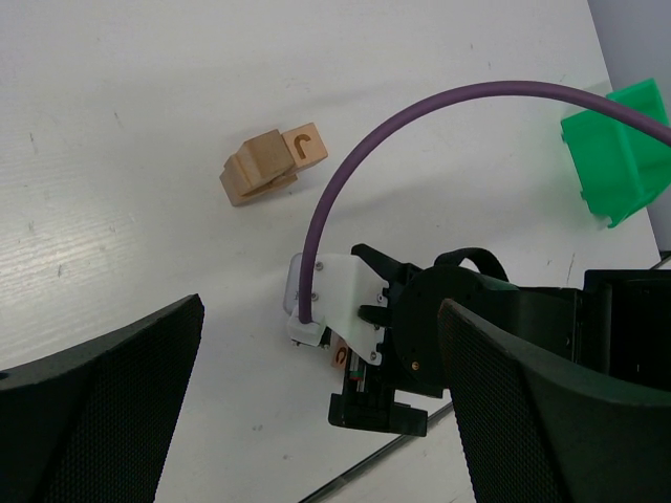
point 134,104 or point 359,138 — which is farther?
point 359,138

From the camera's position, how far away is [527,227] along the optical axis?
54.9 cm

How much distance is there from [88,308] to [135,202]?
94 millimetres

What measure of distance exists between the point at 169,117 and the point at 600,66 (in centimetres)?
66.8

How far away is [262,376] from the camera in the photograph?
1.248 feet

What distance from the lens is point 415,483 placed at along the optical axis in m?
0.43

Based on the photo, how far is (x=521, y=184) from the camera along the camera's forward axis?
55.1 cm

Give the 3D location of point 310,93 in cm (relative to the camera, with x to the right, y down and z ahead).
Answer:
(-2.4, -16.7, 42.5)

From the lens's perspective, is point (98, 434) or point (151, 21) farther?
point (151, 21)

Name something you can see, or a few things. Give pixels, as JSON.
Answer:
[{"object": "purple cable", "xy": [416, 110]}]

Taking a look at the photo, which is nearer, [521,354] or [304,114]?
[521,354]

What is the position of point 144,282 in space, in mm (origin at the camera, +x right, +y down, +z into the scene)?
(-160, 24, 344)

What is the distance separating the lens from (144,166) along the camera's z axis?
1.150 ft

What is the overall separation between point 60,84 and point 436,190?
15.09 inches

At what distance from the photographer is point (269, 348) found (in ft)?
1.26

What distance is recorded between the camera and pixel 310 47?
1.408ft

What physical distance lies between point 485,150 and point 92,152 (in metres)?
0.44

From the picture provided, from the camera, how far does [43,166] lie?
31.9cm
